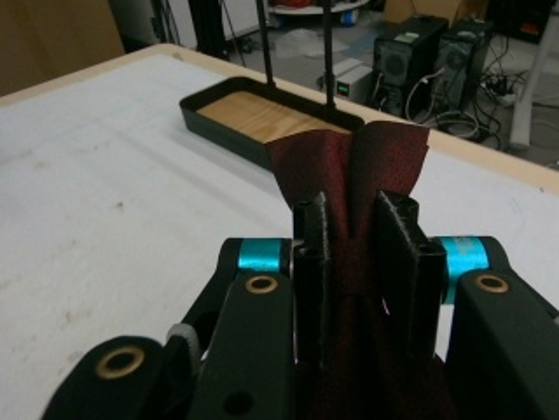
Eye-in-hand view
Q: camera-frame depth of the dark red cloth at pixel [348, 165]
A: approx. 0.141 metres
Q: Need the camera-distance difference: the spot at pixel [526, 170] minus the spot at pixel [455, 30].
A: approx. -1.189 metres
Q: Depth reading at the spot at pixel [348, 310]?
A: approx. 0.092 metres
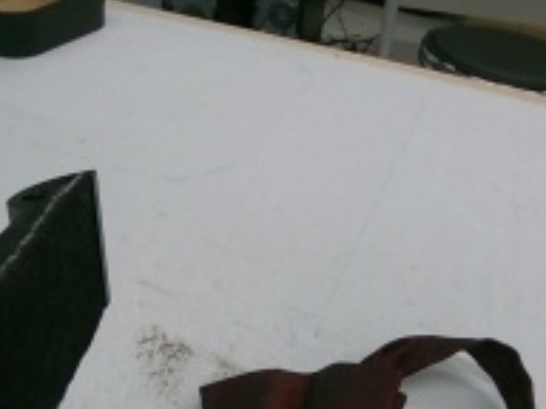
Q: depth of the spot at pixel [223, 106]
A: approx. 0.357 metres
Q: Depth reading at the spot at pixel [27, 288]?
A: approx. 0.077 metres
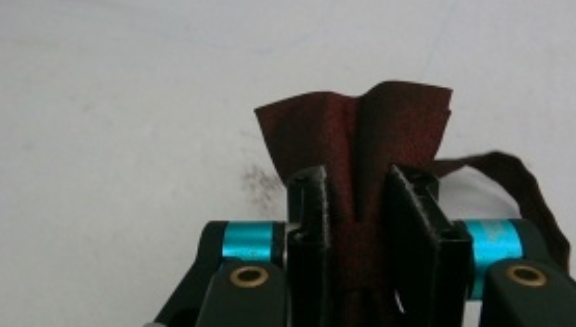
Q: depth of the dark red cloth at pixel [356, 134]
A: approx. 0.139 metres
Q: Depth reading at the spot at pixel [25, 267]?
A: approx. 0.168 metres
